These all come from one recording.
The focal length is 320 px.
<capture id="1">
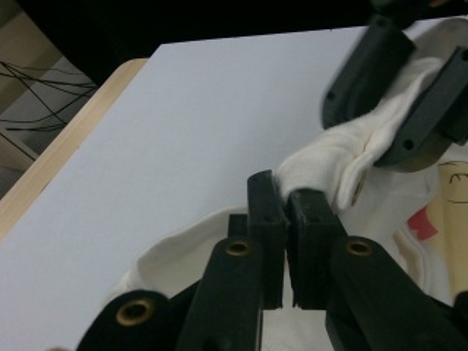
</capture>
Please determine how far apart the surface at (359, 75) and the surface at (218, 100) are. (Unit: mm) 218 mm
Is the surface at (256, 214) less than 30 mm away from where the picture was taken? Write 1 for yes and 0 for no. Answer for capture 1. 0
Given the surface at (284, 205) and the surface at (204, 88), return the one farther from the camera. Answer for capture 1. the surface at (204, 88)
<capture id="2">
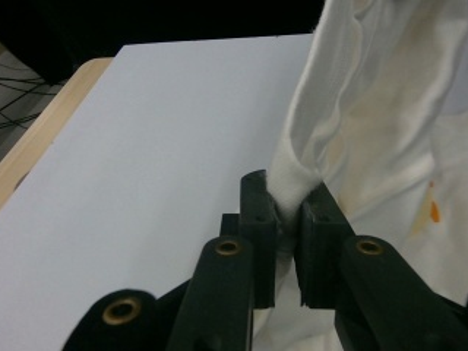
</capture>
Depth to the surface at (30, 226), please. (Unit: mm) 334 mm
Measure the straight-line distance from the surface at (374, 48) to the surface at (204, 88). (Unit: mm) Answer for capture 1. 254 mm
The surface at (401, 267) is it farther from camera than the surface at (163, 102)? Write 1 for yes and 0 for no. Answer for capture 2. 0
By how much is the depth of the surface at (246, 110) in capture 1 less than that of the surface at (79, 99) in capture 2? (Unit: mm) 187 mm
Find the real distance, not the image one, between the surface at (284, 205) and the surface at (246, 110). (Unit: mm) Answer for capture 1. 221 mm
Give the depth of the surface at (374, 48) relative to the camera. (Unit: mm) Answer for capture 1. 124 mm
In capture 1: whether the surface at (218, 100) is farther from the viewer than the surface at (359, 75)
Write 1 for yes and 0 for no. 1
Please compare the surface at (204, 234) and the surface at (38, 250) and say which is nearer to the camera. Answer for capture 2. the surface at (204, 234)
